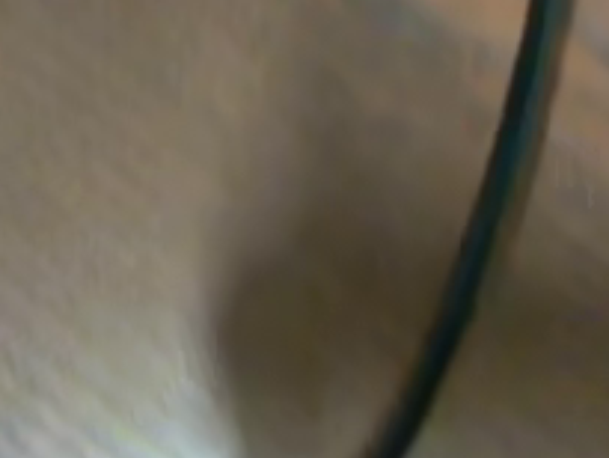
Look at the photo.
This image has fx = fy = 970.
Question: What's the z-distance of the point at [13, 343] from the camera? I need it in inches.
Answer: roughly 6.4 inches

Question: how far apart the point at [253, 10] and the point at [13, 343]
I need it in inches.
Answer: roughly 2.7 inches

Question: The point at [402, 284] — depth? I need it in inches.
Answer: roughly 6.1 inches

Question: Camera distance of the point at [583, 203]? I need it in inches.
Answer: roughly 6.1 inches

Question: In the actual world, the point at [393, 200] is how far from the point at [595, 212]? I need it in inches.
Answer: roughly 1.3 inches

